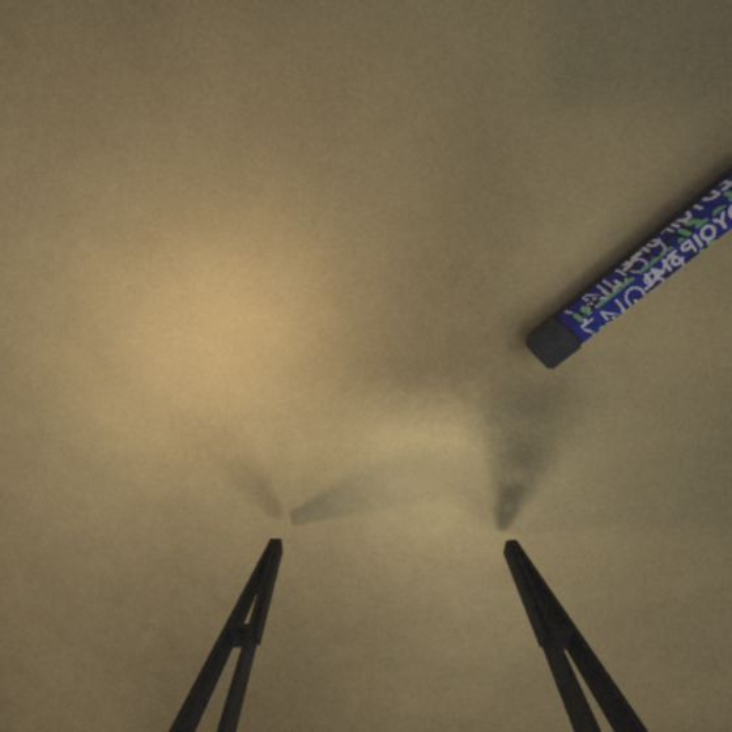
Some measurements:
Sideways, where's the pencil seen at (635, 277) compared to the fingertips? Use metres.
0.058 metres to the right
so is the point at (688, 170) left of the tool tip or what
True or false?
false
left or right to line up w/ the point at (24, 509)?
left
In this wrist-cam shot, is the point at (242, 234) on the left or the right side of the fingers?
left
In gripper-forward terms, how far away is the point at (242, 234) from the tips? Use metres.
0.014 metres
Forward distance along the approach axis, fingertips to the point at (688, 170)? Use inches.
0.4 inches
